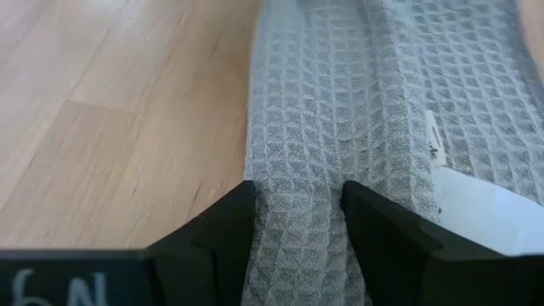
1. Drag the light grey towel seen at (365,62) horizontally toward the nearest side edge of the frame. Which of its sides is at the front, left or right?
Right
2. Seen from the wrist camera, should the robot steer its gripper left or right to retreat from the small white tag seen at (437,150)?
Left
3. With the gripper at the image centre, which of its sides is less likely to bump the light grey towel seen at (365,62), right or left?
Left
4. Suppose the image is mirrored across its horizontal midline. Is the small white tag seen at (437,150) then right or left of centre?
Right
